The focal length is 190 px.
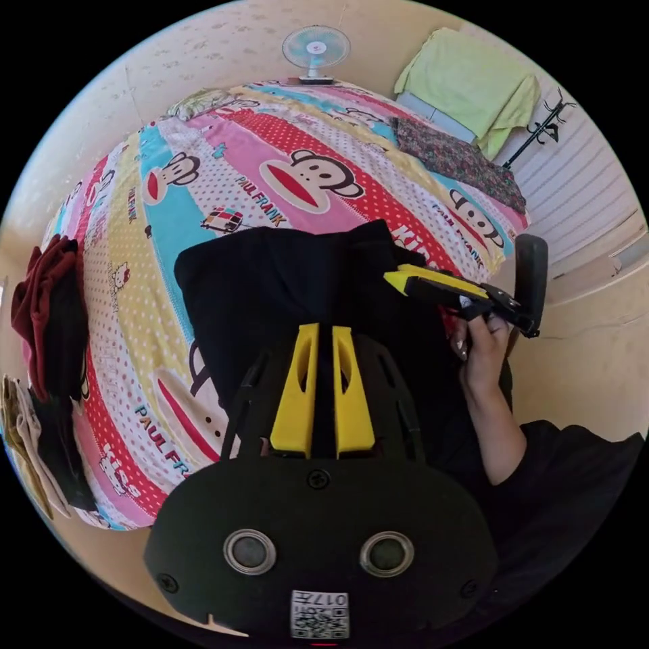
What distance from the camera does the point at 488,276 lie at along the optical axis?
0.30 meters

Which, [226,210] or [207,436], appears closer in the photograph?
[207,436]

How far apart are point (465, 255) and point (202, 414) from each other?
19.42 inches

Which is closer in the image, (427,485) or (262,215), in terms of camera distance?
(427,485)

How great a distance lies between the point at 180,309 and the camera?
20.6 cm

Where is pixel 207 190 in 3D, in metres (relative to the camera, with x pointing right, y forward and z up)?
(-0.231, 0.262, 0.272)

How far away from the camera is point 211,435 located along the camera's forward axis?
0.18 meters

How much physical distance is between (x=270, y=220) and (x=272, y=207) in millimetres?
28

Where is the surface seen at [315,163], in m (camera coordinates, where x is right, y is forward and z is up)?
(-0.024, 0.296, 0.339)

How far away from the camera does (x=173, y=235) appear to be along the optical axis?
0.759 feet

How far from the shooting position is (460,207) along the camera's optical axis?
1.083 feet

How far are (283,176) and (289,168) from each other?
3.1 cm

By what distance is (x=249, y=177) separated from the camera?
27.6 centimetres

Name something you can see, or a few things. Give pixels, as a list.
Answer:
- bed cover [223, 155]
- pale green cloth [474, 81]
- fan [317, 46]
- floral cloth [459, 157]
- black thermal shirt [282, 282]

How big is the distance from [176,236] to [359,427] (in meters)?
0.36

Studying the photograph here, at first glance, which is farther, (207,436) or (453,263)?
(453,263)

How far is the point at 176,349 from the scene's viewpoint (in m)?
0.20

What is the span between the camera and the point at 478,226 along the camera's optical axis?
1.059 feet
